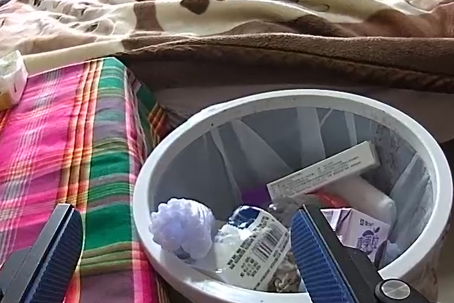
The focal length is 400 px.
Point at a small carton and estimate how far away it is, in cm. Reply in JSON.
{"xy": [362, 227], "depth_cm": 24.9}
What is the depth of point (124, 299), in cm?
22.0
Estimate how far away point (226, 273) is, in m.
0.225
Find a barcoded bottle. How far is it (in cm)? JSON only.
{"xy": [253, 246], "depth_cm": 23.6}
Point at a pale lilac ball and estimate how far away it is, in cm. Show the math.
Position in the image: (183, 227)
Edges: (155, 211), (212, 244)
Size in the image = √((212 − 155)² + (244 − 211)²) = 66 px
True size ≈ 3.8 cm
Depth = focal length × true size / size in the image = 400 × 3.8 / 66 = 23.0 cm
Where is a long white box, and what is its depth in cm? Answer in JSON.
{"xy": [324, 169], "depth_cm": 32.9}
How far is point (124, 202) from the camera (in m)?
0.302
